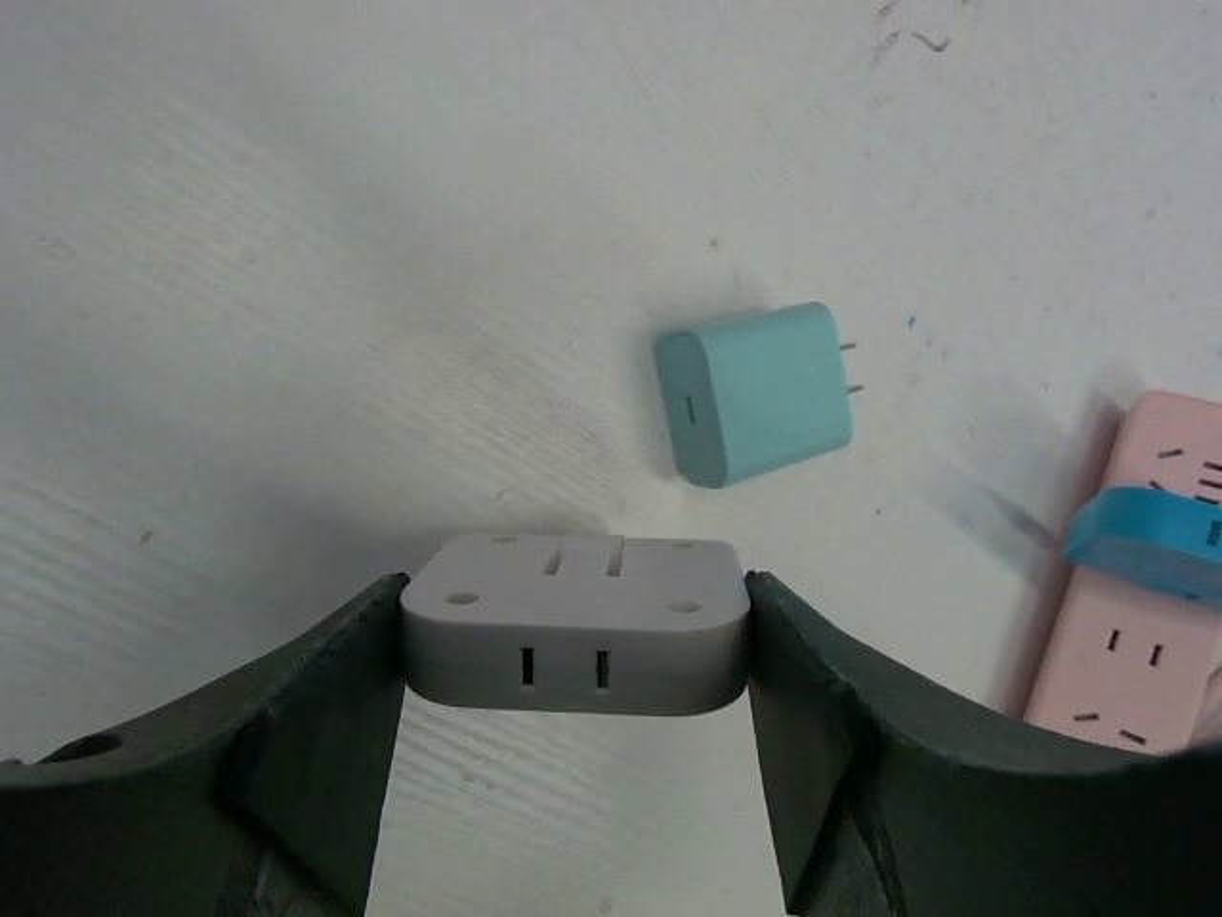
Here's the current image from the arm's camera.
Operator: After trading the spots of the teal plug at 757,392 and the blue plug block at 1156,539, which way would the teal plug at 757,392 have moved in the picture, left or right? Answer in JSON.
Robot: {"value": "right"}
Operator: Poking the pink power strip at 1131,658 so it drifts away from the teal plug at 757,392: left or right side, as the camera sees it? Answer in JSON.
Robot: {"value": "left"}
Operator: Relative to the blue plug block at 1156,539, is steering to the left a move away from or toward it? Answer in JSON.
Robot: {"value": "away from"}
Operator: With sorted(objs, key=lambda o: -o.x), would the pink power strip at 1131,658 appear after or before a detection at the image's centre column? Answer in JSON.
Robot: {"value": "before"}
